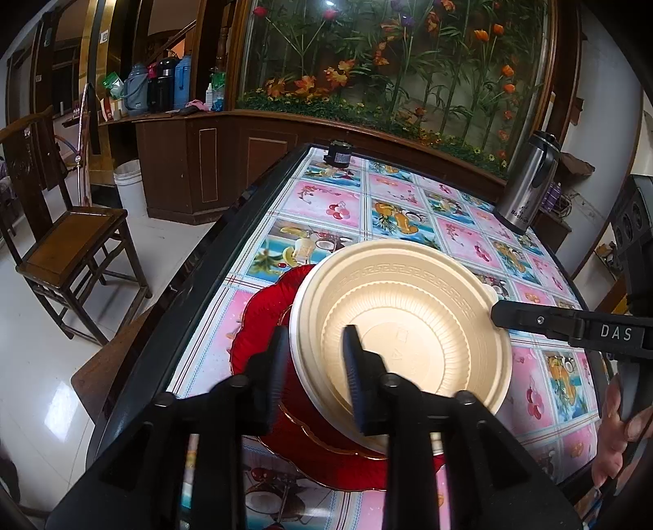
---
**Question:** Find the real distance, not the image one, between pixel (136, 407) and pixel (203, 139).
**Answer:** It comes to 56.7 inches.

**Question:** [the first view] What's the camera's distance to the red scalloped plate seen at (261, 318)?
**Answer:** 7.2 inches from the camera.

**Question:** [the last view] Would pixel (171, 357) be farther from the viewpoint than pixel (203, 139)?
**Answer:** No.

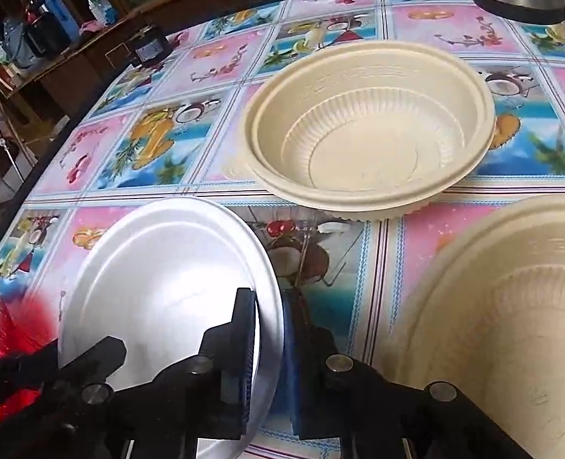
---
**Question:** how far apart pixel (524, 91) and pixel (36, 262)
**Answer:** ~18.2 inches

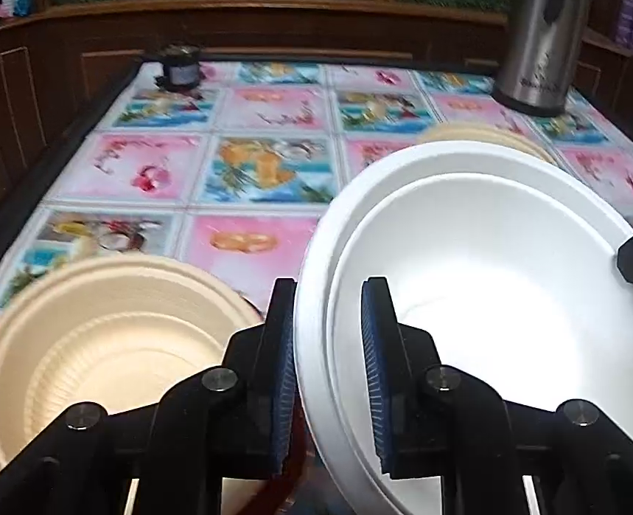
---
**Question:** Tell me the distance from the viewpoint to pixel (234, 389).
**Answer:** Estimated at 3.2 inches.

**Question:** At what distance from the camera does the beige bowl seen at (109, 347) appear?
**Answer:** Roughly 9.1 inches.

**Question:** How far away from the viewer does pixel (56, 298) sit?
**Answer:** Pixel (56, 298) sits about 8.1 inches away.

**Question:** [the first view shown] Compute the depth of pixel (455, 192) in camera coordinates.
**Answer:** 24.9 inches, roughly.

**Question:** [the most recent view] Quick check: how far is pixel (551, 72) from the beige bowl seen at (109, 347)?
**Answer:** Straight line: 25.8 inches.

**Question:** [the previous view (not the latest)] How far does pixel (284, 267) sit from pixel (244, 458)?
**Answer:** About 4.1 inches, straight-line.

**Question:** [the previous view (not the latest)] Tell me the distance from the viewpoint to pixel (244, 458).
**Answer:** Somewhere near 5.2 inches.

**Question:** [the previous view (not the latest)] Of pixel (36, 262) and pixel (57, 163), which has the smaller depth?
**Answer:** Pixel (36, 262) sits closer.

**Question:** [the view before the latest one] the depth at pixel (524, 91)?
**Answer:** Estimated at 7.9 inches.

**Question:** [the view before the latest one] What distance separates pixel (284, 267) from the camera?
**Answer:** About 7.4 inches from the camera.

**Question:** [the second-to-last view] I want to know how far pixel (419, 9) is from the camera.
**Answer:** About 12.5 inches from the camera.

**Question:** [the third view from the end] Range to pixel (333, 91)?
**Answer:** Roughly 43.5 inches.

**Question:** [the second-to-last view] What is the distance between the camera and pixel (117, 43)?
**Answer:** Maybe 46.7 inches.

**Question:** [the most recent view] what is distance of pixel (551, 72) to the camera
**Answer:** 22.3 inches, roughly.

